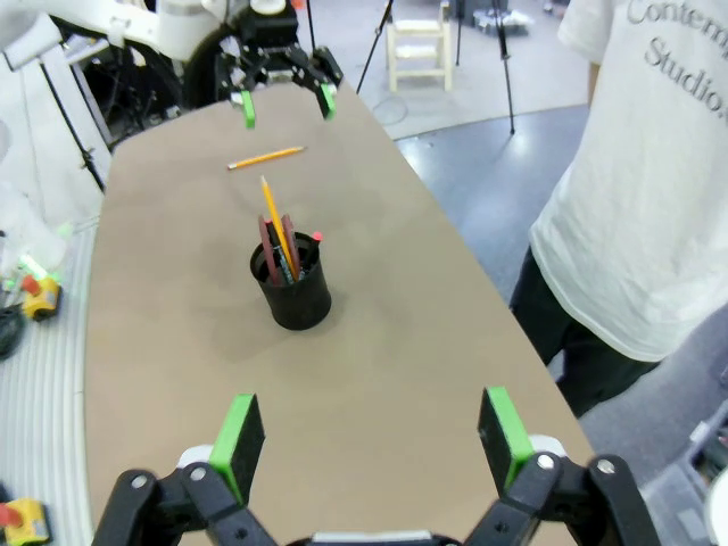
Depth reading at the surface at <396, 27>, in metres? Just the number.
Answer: 2.33
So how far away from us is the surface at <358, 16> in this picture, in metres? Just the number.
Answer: 3.66
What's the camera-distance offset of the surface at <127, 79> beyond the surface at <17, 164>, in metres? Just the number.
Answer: 1.33
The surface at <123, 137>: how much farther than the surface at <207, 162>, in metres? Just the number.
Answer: 1.87
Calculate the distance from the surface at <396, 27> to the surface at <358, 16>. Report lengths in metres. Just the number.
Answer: 1.75
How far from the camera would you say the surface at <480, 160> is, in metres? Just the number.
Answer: 2.18
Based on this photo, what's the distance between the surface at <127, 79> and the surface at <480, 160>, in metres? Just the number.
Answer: 2.66
